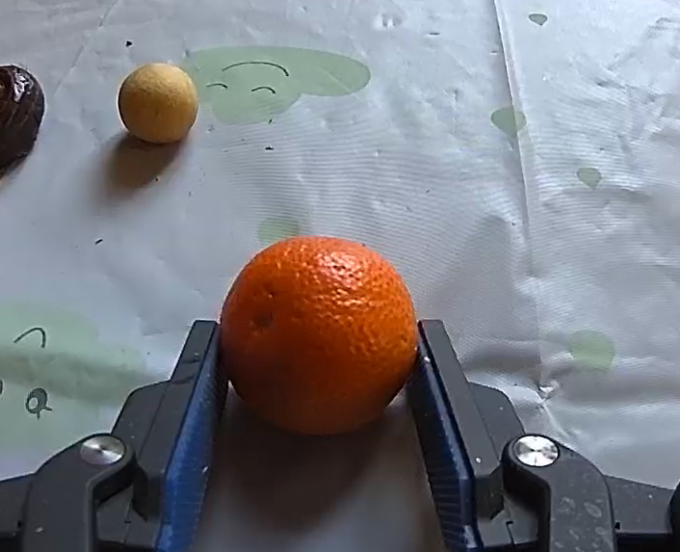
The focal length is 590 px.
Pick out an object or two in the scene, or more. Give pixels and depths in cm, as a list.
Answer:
- tablecloth (657, 88): 17.4 cm
- small yellow ball (157, 103): 16.6 cm

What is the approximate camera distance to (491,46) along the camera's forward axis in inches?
7.59

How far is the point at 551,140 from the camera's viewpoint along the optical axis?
16.5cm

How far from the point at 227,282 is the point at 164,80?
68 mm

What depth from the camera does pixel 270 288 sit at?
4.17 inches

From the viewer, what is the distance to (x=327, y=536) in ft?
0.355

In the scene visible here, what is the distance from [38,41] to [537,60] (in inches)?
8.30

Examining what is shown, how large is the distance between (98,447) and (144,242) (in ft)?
0.279

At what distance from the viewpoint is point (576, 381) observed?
4.80 inches

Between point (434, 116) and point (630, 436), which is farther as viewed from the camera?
point (434, 116)

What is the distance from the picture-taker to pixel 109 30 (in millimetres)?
224

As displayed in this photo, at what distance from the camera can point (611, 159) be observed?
6.22 inches

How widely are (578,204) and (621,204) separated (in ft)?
0.043

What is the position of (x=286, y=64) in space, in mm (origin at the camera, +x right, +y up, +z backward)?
(-19, 73, -197)

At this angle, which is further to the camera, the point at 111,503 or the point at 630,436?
the point at 630,436

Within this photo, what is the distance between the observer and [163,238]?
0.156 metres

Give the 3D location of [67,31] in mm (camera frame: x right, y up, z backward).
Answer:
(-122, 106, -228)

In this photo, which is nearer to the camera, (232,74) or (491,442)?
(491,442)
